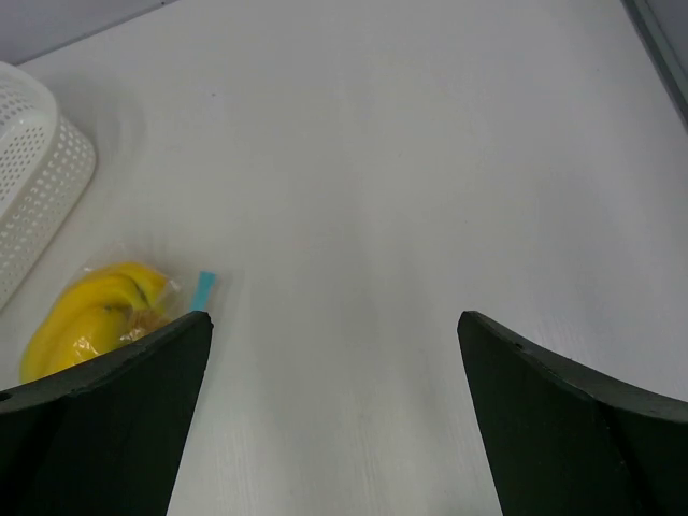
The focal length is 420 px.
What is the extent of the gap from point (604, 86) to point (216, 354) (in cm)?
45.8

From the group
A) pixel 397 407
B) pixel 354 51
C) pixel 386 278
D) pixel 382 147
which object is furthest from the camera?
pixel 354 51

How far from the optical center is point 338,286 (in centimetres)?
41.2

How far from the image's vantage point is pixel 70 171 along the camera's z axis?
0.497m

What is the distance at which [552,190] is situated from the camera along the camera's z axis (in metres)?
0.381

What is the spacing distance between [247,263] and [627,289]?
13.83 inches

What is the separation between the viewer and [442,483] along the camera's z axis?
34.4cm

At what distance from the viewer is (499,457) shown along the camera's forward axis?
0.375ft

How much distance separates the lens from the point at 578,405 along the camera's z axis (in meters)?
0.076

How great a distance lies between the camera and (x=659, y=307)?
33.5 cm

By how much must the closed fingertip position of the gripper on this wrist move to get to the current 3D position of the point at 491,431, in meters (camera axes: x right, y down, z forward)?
(0.046, 0.029, -0.028)

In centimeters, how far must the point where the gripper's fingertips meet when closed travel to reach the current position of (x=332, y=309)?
26.0

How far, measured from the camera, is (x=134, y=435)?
0.095m

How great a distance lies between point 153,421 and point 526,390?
3.58 inches

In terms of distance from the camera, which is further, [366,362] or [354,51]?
[354,51]

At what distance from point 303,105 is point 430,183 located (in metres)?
0.178

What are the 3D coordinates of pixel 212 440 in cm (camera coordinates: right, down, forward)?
(-12.7, 17.3, 40.5)

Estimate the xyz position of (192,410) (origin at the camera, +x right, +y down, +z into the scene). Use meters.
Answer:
(-0.047, 0.047, 0.131)

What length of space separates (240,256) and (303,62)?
0.797 feet

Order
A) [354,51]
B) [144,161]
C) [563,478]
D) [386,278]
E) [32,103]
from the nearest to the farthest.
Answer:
[563,478], [386,278], [354,51], [144,161], [32,103]

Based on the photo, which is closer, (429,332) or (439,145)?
(429,332)

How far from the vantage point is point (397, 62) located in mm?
462

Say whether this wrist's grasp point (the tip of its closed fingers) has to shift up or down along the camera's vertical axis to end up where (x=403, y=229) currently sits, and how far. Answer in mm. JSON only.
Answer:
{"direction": "up", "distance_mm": 51}

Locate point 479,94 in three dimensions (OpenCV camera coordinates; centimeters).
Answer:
(13.8, -17.0, 42.6)

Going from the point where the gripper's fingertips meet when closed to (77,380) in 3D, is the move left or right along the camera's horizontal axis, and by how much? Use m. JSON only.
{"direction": "left", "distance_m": 0.050}

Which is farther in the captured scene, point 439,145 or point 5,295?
point 5,295

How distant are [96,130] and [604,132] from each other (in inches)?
23.73
